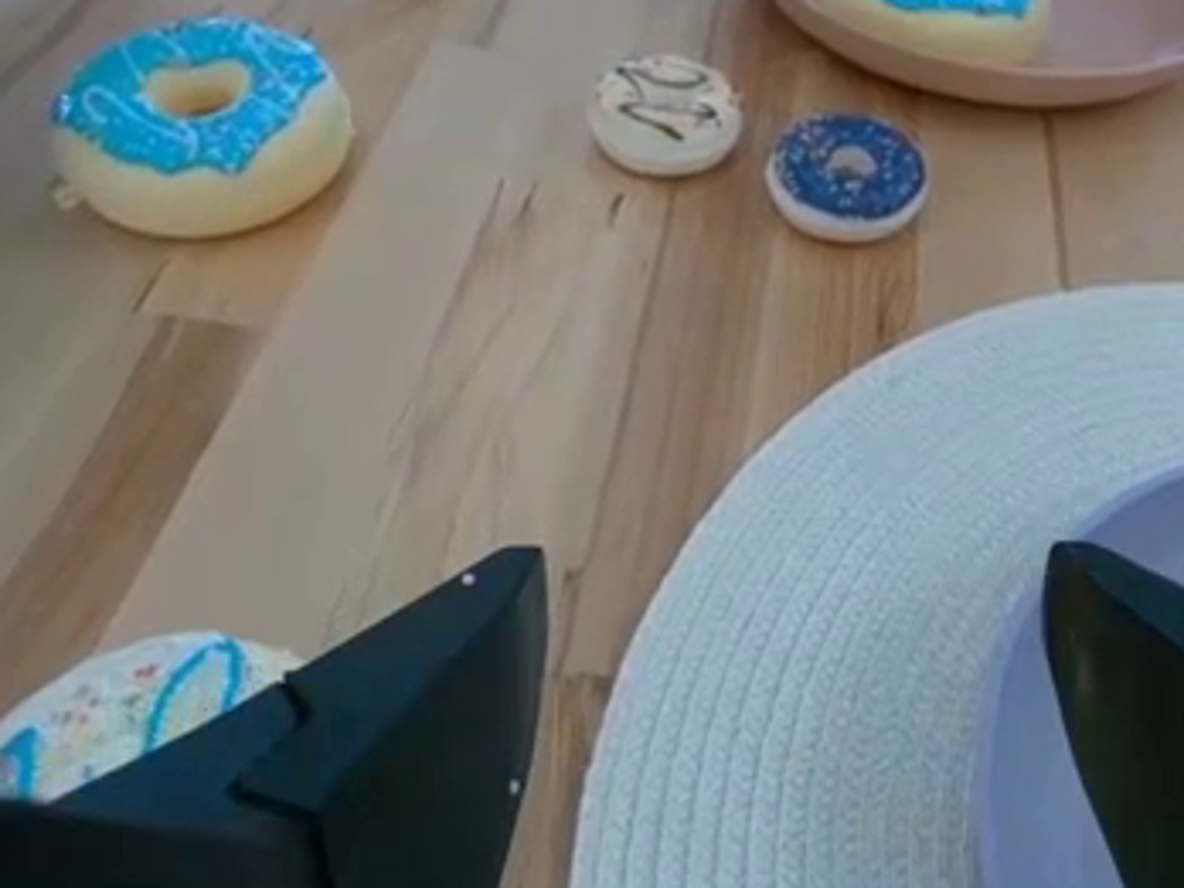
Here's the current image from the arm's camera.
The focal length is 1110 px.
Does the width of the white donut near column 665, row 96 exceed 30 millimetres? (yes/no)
yes

